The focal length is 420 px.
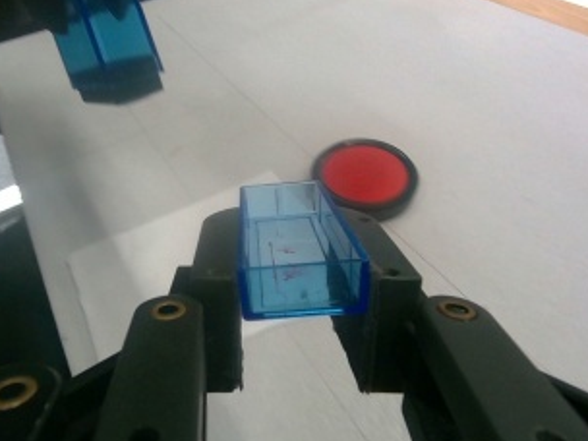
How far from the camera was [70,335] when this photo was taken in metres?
0.219

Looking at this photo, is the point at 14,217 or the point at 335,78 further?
the point at 14,217

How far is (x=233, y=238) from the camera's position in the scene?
9.3cm

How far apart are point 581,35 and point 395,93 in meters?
0.196

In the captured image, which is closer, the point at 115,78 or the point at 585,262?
the point at 115,78

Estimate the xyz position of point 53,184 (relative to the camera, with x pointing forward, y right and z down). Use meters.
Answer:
(0.295, -0.180, -0.027)

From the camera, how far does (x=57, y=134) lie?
334 millimetres

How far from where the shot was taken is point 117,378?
0.176ft

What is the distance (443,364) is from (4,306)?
0.291 m

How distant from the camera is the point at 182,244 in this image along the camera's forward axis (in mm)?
259

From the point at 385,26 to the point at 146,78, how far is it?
0.354 metres

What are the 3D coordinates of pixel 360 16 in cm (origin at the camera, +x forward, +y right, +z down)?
(45.2, 6.9, -21.6)

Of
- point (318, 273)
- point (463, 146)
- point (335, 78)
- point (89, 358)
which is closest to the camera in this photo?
point (318, 273)

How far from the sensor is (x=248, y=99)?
1.182ft

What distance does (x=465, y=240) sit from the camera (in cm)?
26.2

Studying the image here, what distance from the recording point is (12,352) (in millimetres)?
230

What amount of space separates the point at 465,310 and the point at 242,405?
15.3cm
